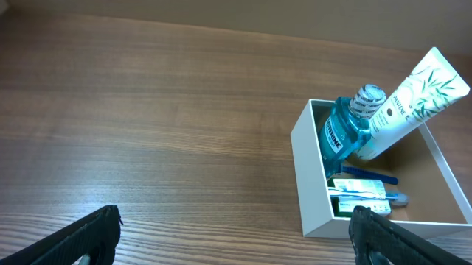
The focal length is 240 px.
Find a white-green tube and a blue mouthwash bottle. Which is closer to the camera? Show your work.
White-green tube: at (433, 87), depth ≈ 28.6 cm
Blue mouthwash bottle: at (344, 132), depth ≈ 32.4 cm
Compare the depths: 28.6 < 32.4
Answer: white-green tube
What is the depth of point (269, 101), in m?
0.501
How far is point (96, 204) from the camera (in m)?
0.350
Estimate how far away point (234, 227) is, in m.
0.353
